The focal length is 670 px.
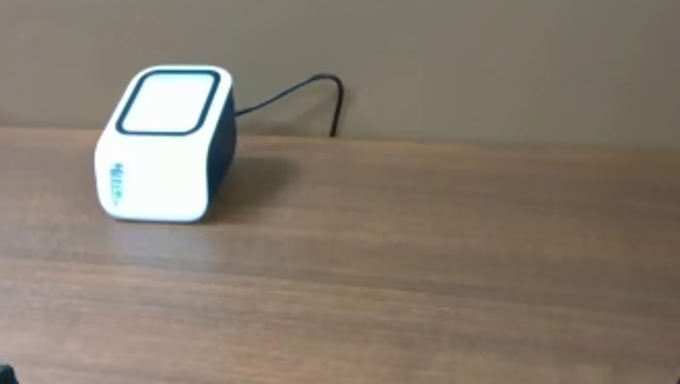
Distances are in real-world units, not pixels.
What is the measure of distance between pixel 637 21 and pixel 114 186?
44.0 cm

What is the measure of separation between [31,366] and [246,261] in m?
0.146

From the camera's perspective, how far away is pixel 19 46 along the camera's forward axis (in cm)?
66.6

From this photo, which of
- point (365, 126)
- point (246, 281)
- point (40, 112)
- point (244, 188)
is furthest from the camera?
point (40, 112)

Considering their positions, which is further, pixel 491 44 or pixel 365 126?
pixel 365 126

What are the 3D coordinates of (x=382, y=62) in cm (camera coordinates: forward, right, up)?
(60.4, 3.9, 11.7)

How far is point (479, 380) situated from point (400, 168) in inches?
9.98

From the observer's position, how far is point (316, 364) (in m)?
0.373

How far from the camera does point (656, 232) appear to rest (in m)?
0.473

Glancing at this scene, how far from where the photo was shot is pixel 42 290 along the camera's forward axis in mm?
442

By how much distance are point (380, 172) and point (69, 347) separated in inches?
11.18

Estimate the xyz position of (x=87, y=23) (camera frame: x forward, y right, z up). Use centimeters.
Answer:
(64.0, -24.4, 16.3)

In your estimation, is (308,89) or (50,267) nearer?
(50,267)

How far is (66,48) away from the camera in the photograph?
65.7 cm

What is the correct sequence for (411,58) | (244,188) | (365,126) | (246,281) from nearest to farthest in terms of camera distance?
1. (246,281)
2. (244,188)
3. (411,58)
4. (365,126)

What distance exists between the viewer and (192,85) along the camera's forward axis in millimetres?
543

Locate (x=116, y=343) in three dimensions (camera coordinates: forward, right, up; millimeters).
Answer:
(394, -130, -88)

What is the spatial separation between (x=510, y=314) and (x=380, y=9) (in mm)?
301

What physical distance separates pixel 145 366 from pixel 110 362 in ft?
0.068

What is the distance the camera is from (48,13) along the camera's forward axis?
644 millimetres

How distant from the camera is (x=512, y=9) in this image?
559mm

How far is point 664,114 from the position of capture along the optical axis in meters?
0.578

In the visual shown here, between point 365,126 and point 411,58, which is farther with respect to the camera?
point 365,126
